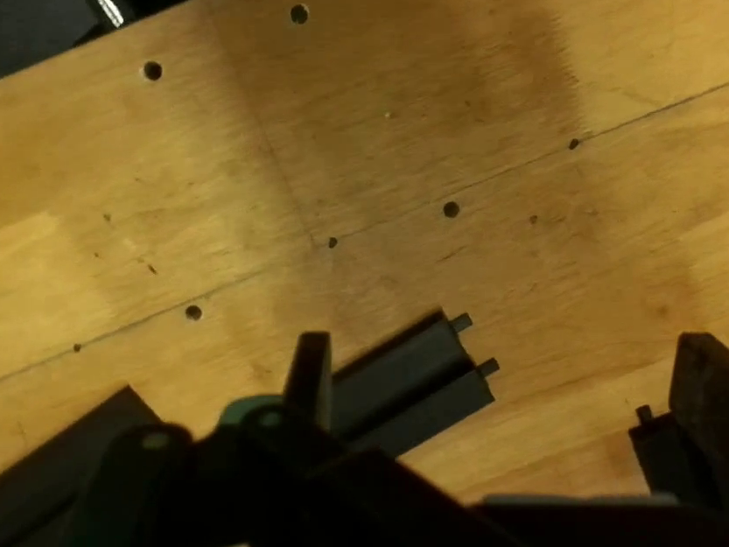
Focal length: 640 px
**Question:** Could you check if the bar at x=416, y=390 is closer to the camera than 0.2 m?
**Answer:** No

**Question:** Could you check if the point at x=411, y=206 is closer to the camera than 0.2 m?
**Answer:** No

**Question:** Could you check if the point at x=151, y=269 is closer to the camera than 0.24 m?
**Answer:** No

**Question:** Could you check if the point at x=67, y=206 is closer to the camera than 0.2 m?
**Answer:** No

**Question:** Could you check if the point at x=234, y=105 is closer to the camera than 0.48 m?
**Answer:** Yes

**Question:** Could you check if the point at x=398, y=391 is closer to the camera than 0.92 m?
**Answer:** Yes

